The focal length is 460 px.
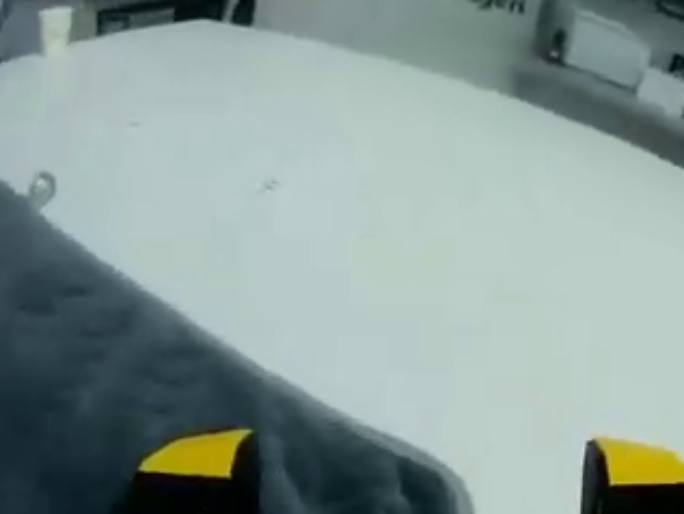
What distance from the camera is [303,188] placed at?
1.220 ft

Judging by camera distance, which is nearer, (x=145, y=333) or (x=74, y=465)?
(x=74, y=465)

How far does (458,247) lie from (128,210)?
246mm

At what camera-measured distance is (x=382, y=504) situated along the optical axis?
6.24 inches

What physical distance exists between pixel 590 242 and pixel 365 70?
1.731ft

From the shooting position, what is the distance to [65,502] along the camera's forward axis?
137 mm

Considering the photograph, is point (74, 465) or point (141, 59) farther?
point (141, 59)

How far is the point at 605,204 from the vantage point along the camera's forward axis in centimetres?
45.1

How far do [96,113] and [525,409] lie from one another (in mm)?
503

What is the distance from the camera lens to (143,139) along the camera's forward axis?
40.9 centimetres

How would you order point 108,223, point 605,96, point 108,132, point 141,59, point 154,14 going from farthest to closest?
point 154,14
point 605,96
point 141,59
point 108,132
point 108,223

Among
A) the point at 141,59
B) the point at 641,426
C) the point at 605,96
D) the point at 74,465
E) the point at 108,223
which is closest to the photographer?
the point at 74,465

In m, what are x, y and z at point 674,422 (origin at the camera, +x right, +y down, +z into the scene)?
(0.193, 0.103, 0.207)

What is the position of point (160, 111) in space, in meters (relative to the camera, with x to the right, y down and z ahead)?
(-0.209, -0.160, 0.473)

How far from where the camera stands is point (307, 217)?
1.107ft

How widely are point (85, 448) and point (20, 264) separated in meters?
0.144

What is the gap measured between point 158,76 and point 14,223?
1.268 feet

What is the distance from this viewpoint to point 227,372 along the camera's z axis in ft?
0.659

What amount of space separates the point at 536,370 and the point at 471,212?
0.576 ft

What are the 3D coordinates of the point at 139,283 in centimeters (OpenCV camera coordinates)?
(-12.0, 1.7, 25.2)

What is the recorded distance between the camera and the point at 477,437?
199 mm

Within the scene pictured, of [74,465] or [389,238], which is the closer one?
[74,465]

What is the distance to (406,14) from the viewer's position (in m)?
2.339
